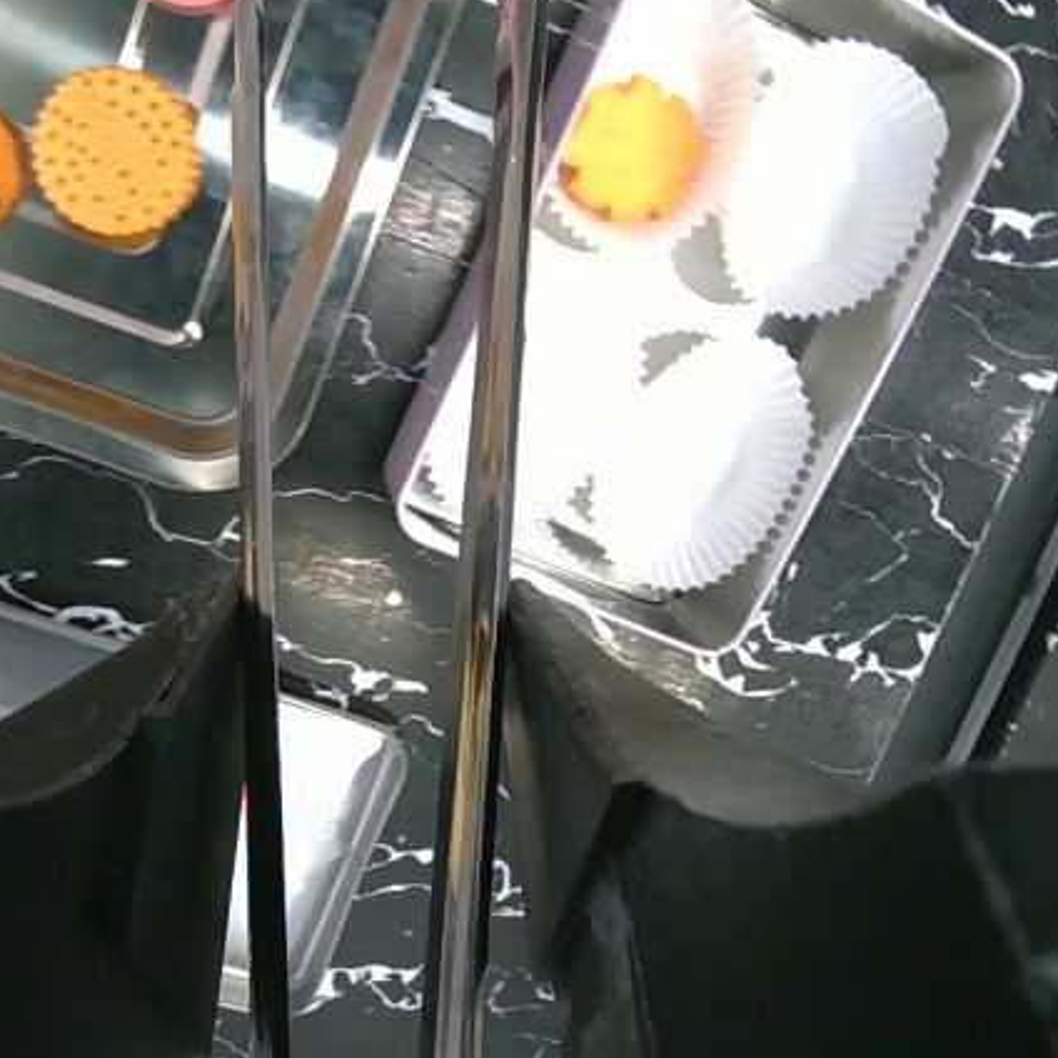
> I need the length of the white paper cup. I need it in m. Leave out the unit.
0.081
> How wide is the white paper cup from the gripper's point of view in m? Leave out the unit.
0.058
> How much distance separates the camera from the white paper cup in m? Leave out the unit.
0.293
